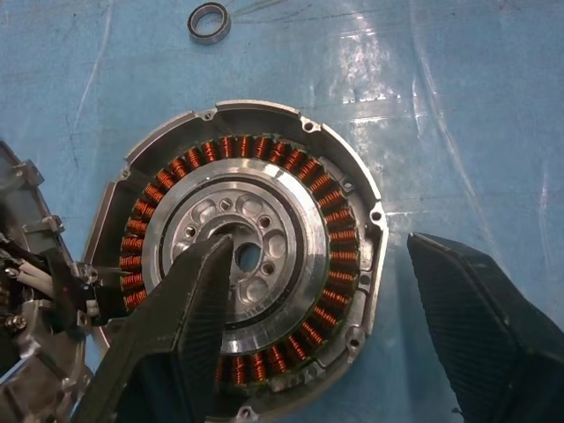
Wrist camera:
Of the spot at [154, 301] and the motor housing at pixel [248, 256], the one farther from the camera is the motor housing at pixel [248, 256].
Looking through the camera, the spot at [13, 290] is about 8.6 centimetres away.
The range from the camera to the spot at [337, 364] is 9.9 centimetres.
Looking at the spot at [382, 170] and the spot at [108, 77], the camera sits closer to the spot at [382, 170].
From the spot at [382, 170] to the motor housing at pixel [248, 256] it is 5.9 centimetres.
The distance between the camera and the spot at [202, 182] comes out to 11.7 centimetres.
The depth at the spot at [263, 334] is 10.4 centimetres.
